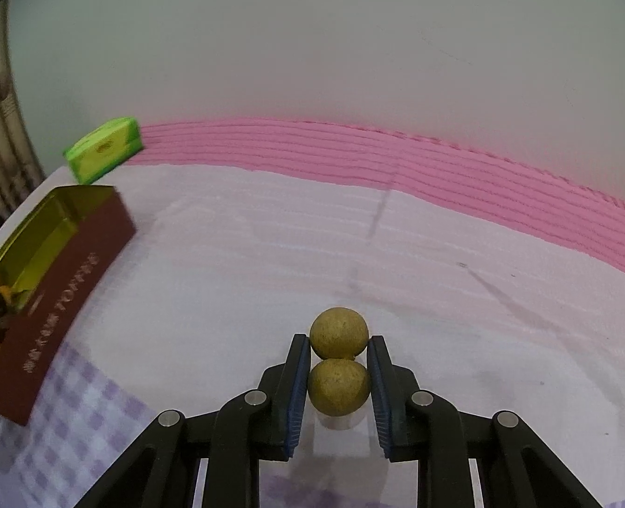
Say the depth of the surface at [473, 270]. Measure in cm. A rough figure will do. 18 cm, roughly.
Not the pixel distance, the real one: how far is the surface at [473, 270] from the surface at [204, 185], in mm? My estimate is 266 mm.
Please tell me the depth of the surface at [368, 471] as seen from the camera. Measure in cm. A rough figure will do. About 11 cm.
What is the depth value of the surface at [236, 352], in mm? It's roughly 157 mm from the lens.
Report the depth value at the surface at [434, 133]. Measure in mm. Roughly 334 mm.
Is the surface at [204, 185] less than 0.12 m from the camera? no
